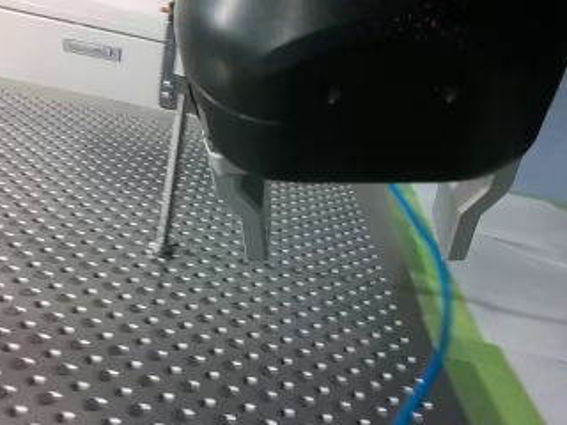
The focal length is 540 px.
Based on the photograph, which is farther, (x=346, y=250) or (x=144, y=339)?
(x=346, y=250)

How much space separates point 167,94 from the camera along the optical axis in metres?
0.348

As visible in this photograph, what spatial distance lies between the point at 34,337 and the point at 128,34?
99.4 centimetres

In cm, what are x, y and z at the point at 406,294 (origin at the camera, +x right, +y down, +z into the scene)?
(9.5, 6.4, 41.0)

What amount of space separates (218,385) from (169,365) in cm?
2.8

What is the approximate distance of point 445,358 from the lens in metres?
0.340

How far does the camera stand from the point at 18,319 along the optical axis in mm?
294

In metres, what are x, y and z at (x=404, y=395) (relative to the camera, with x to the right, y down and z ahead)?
(0.068, 0.104, 0.298)

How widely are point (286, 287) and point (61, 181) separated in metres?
0.225

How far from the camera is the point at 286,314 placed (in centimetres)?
35.0

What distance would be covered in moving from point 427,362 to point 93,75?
3.446 feet

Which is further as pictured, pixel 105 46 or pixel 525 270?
pixel 105 46

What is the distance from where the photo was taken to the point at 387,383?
305mm

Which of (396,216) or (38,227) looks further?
(396,216)

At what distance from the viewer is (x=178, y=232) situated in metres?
0.426

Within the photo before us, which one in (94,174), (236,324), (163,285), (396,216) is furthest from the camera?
(396,216)

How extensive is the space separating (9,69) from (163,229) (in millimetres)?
971

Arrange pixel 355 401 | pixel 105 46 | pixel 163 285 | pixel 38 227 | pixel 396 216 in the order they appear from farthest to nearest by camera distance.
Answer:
1. pixel 105 46
2. pixel 396 216
3. pixel 38 227
4. pixel 163 285
5. pixel 355 401

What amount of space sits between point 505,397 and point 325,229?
224mm

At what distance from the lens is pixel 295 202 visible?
21.29 inches

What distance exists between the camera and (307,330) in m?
0.338

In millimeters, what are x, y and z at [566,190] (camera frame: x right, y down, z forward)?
(478, -38, 891)

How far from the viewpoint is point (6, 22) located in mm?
1138
